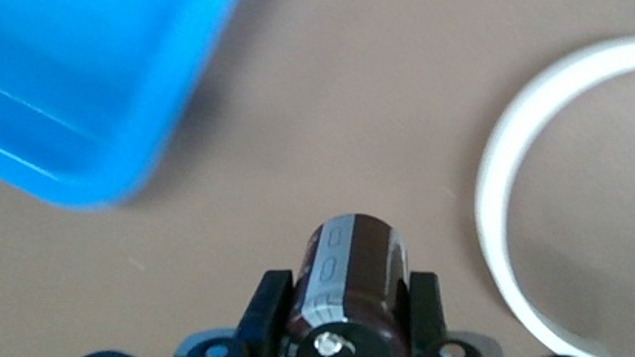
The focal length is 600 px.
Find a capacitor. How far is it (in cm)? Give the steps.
Location: (343, 309)
Opposite edges: (289, 314), (407, 314)
Size in the image = 407 − 289 = 118 px
Real size ≈ 2.6 cm
Distance from the camera = focal length × real size / size in the image = 600 × 2.6 / 118 = 13.2 cm
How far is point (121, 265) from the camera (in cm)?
29.7
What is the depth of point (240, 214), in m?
0.295
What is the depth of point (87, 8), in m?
0.278
